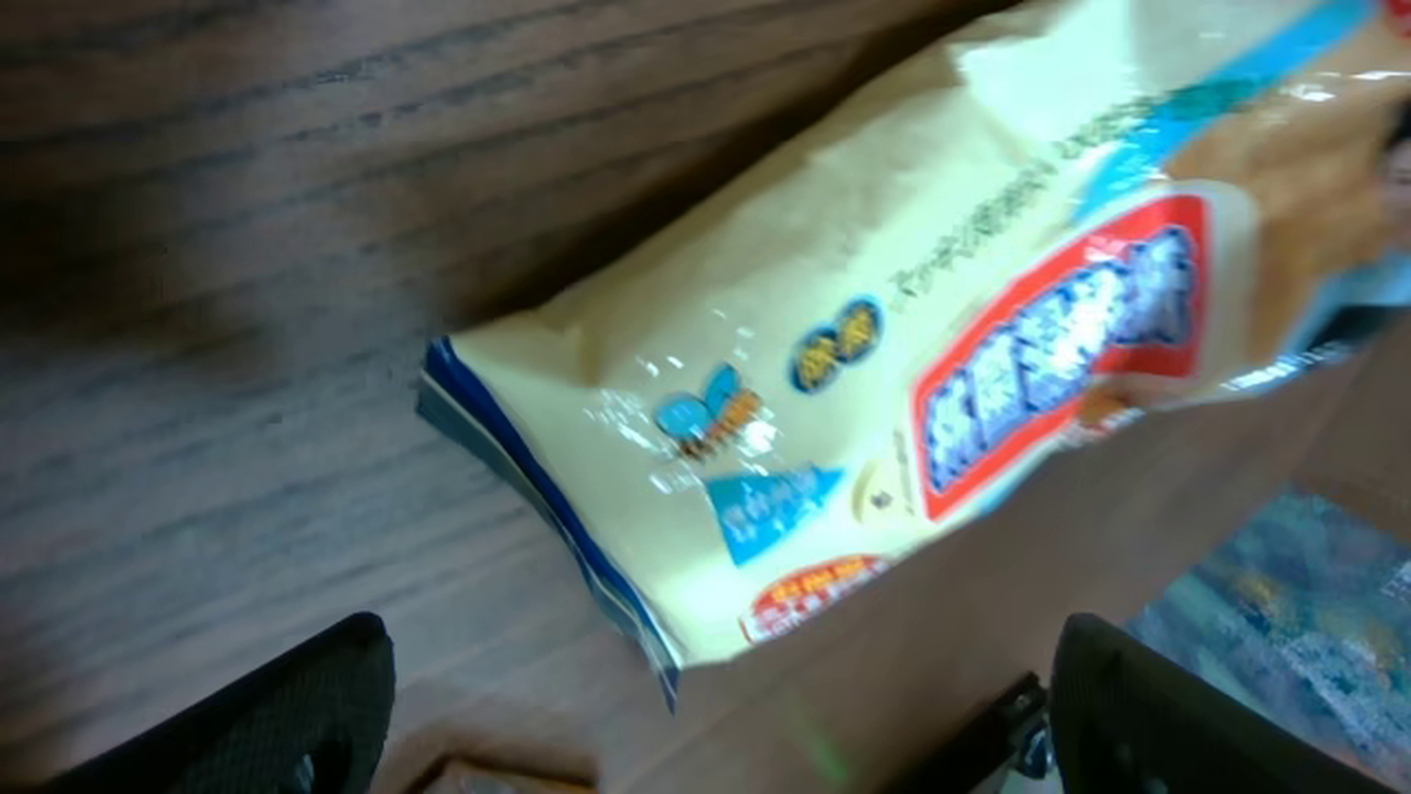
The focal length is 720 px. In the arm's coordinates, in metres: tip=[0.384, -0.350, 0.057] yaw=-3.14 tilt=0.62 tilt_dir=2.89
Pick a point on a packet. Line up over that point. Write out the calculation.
Packet: at (1081, 230)
Spot straight below the gripper: (599, 524)
Error right in the picture ≈ 0.108 m
Error up in the picture ≈ 0.029 m
Picture right, in the arm's axes = (cos(yaw), sin(yaw)) = (cos(-3.14), sin(-3.14)) = (-1.000, -0.002)
Picture up, in the arm's axes = (-sin(yaw), cos(yaw)) = (0.002, -1.000)
Move = error right × picture right + error up × picture up = 0.108 × (-1.000, -0.002) + 0.029 × (0.002, -1.000) = (-0.108, -0.029) m
New position = tip + move = (0.384, -0.350) + (-0.108, -0.029) = (0.276, -0.379) m
Distance to move = √((-0.108)² + (-0.029)²) = 0.112 m
Lined up to begin with (within 0.02 m)? 0.112 ≥ 0.02, so no
